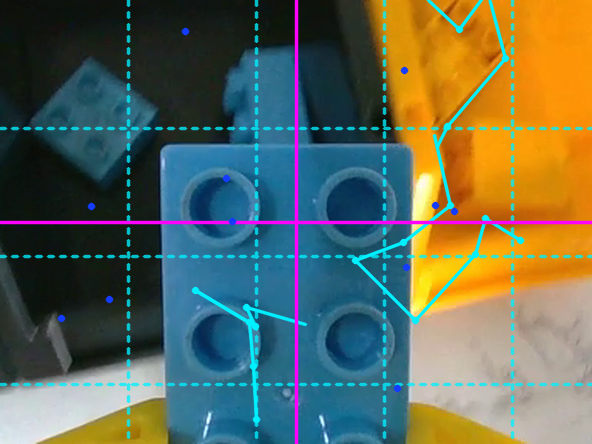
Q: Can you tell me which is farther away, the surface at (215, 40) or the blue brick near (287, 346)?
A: The surface at (215, 40).
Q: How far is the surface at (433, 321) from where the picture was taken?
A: 0.248 metres.
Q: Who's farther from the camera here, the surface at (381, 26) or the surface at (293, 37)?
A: The surface at (293, 37).
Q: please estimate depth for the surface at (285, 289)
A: 0.076 metres.
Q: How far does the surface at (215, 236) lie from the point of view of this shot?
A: 0.073 metres.
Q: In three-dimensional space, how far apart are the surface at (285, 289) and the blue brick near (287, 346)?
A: 0.007 metres.
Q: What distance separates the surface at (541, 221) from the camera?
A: 0.238 metres.
